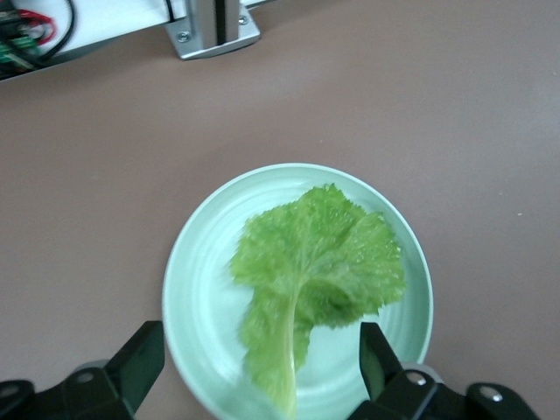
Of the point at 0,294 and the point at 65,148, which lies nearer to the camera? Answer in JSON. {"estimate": "point at 0,294"}
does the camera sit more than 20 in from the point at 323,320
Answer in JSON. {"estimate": false}
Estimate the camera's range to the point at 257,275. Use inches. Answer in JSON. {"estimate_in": 10.0}
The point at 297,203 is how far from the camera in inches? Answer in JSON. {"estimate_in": 10.9}
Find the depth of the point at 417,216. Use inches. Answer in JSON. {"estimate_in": 11.9}
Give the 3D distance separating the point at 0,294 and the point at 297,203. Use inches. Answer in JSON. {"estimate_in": 8.9}
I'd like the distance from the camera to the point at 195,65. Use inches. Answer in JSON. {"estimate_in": 12.4}
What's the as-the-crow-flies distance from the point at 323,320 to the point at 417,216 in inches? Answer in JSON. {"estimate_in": 5.1}
